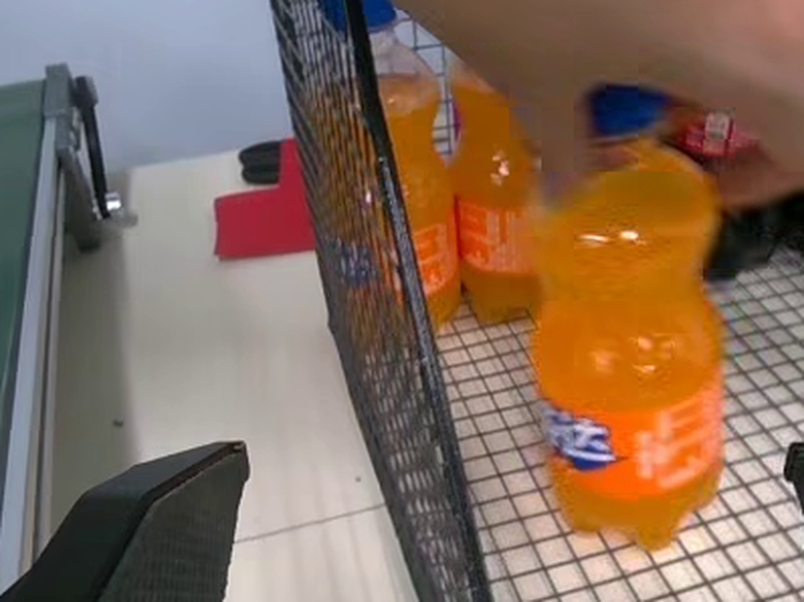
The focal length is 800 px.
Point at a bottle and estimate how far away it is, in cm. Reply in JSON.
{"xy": [627, 380], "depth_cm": 23.7}
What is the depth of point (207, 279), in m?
0.47
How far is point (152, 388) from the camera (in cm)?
39.0
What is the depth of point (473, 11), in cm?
15.7
